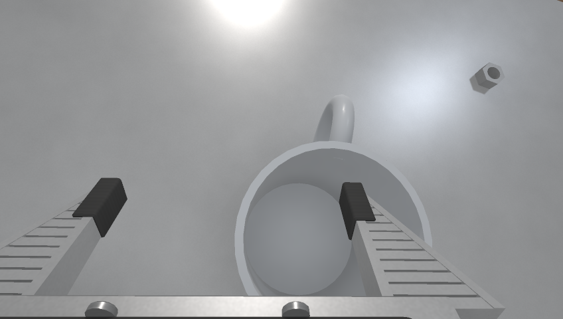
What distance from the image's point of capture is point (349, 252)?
0.607ft

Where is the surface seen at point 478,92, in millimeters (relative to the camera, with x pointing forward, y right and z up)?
(230, 152, 52)

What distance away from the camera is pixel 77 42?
0.669 feet

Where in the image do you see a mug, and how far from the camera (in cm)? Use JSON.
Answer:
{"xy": [310, 214], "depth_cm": 18.8}

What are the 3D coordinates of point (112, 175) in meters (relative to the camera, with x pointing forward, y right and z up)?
(0.185, -0.105, -0.010)

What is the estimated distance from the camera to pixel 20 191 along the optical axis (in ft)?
0.579

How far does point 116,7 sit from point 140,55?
43mm

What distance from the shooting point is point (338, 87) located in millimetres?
218

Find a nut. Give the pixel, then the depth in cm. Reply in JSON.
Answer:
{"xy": [492, 72], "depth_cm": 23.2}

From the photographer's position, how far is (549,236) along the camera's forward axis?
0.679ft

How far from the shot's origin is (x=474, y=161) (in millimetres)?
215

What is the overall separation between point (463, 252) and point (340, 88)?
139 millimetres

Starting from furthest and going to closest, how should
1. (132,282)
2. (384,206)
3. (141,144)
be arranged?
(141,144) → (132,282) → (384,206)

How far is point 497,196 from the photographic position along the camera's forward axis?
210 mm

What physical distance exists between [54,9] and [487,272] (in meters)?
0.345

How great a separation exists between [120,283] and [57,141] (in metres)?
0.097

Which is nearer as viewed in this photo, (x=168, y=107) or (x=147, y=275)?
(x=147, y=275)

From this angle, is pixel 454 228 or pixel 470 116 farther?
pixel 470 116

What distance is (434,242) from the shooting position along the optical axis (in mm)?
197
